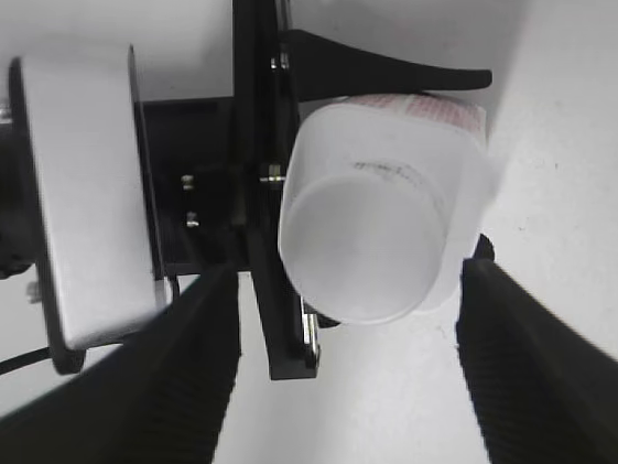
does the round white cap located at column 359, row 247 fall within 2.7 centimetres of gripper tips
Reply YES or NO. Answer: YES
